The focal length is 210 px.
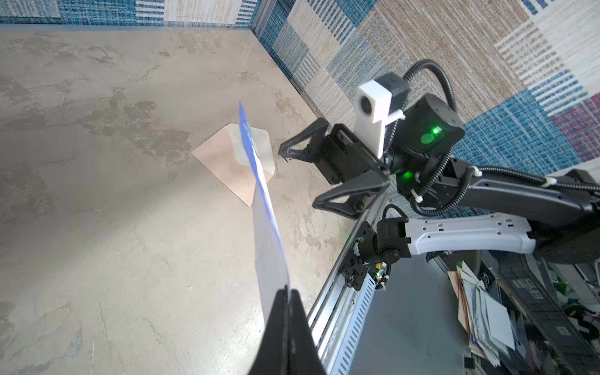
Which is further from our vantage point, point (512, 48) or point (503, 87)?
point (503, 87)

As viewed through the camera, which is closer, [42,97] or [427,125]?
[427,125]

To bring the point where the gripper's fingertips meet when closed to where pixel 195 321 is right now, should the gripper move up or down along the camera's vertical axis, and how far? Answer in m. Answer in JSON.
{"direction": "down", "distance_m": 0.153}

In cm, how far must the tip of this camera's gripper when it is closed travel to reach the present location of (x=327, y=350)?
43.1

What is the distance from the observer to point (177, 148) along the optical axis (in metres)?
0.427

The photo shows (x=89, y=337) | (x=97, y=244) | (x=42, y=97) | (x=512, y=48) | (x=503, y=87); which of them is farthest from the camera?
(x=503, y=87)

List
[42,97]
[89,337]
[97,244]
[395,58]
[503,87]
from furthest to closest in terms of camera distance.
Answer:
[395,58] → [503,87] → [42,97] → [97,244] → [89,337]

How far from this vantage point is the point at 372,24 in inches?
23.81

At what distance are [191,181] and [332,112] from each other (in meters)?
0.574

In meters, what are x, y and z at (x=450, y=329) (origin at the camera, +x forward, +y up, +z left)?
(0.657, -0.434, -0.509)

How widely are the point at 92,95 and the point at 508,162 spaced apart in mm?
973

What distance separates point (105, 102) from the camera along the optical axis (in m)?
0.387

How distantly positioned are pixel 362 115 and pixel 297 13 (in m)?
0.657

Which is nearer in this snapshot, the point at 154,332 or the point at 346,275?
the point at 154,332

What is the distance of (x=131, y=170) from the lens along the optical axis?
0.365 meters

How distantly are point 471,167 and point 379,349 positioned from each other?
42.4 centimetres

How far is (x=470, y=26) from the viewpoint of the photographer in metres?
0.496

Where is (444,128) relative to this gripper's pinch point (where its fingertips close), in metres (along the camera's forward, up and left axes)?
(0.170, 0.113, -0.198)

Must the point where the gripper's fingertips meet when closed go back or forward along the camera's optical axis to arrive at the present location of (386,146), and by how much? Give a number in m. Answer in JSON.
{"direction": "forward", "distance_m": 0.197}

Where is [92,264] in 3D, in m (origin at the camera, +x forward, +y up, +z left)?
(0.290, -0.108, 0.270)

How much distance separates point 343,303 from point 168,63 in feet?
2.215

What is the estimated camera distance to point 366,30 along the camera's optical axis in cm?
62.2

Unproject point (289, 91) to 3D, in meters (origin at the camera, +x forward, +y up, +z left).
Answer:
(0.735, 0.292, -0.004)

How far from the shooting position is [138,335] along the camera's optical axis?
286mm

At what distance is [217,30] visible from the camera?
66.3cm

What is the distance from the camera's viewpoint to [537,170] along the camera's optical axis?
542mm

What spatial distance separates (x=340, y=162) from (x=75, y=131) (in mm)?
427
